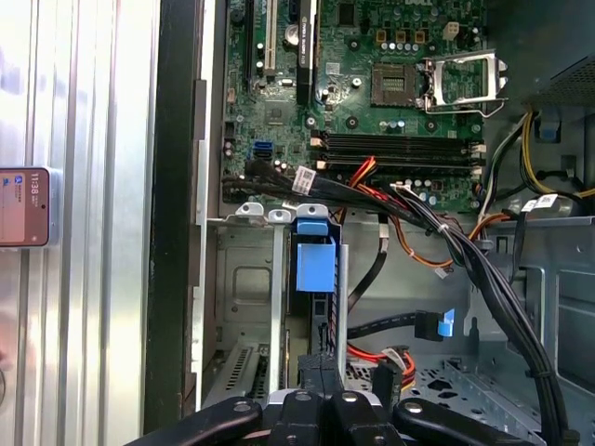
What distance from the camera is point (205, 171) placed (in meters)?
0.192

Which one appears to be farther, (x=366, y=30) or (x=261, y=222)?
(x=366, y=30)

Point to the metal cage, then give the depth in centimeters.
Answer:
(244, 279), 35.2 centimeters

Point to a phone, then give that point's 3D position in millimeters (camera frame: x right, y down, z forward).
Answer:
[24,206], at (-256, -19, 345)

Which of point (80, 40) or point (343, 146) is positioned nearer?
point (343, 146)

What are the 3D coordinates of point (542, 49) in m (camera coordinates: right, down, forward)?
(0.188, -0.135, 0.277)

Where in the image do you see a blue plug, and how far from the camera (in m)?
(435, 323), 0.176 m

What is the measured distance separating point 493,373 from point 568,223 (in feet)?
0.523

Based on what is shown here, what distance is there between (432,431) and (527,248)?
0.735 ft

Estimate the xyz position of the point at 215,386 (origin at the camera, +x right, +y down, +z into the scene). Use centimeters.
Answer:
(-5.5, 10.9, 24.9)

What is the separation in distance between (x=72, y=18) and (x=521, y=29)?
1.358 ft

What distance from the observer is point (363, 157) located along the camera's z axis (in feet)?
1.110

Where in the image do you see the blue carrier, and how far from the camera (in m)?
(313, 265), 0.202 m

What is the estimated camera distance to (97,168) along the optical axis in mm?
357

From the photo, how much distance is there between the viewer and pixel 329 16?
1.140 feet

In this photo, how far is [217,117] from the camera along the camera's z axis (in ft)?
1.068

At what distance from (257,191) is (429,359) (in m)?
0.230

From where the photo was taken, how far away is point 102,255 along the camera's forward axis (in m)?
0.356

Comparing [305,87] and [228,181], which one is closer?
[305,87]

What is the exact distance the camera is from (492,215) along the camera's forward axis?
324 mm

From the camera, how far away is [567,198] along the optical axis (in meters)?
0.316
